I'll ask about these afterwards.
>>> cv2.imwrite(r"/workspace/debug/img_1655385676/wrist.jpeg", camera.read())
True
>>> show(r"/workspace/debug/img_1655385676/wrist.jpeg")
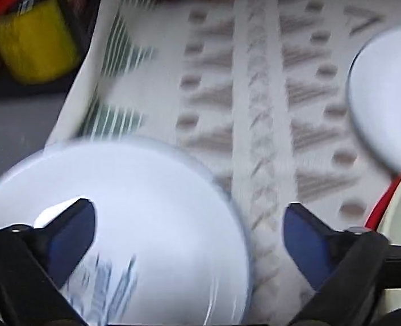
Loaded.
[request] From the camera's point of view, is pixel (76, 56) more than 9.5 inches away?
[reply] Yes.
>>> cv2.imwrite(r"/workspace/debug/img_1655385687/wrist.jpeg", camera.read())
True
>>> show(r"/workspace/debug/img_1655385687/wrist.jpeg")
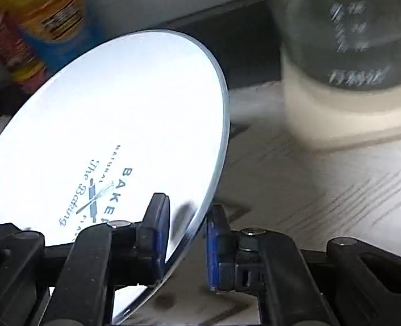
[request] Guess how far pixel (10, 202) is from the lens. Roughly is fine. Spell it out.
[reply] Eight inches.
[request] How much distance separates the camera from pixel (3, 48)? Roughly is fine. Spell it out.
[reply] Seventeen inches.
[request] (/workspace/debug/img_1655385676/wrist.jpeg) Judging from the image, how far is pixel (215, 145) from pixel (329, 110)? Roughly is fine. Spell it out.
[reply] Four inches.
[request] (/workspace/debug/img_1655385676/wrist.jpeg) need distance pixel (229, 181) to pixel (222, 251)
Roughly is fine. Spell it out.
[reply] Three inches.
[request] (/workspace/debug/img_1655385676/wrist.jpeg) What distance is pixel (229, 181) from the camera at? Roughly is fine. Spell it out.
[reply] Twelve inches.
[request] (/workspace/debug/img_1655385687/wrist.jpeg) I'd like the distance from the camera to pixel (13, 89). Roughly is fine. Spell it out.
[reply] Twenty inches.
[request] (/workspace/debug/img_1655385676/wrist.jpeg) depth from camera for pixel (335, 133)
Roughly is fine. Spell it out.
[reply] Thirteen inches.
